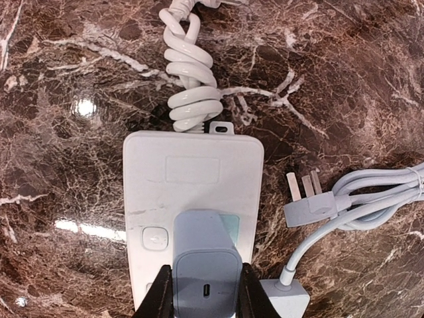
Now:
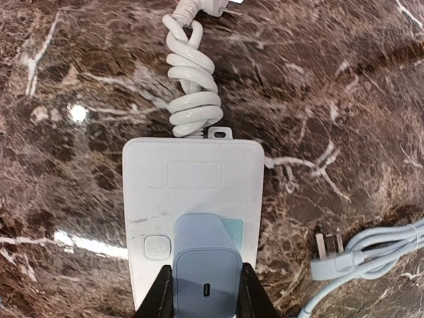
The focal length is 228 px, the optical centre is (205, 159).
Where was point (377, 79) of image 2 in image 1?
[342, 7]
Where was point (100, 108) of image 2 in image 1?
[56, 66]
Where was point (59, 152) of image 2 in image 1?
[26, 111]
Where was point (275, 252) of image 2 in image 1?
hidden
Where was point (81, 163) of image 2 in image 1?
[43, 118]
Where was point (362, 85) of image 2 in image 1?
[323, 12]
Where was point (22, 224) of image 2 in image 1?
[1, 186]
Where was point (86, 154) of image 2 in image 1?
[47, 109]
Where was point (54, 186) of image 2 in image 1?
[23, 143]
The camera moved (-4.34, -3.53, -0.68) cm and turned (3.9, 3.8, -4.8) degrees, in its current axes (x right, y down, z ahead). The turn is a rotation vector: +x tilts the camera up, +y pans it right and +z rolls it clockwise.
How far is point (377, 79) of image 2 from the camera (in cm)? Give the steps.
Match in image 1: (342, 7)
Lens distortion: too large to triangulate
Estimated depth: about 16.4 cm
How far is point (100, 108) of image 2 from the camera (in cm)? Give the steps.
Match in image 1: (56, 66)
Lens distortion: too large to triangulate
Estimated depth: about 13.9 cm
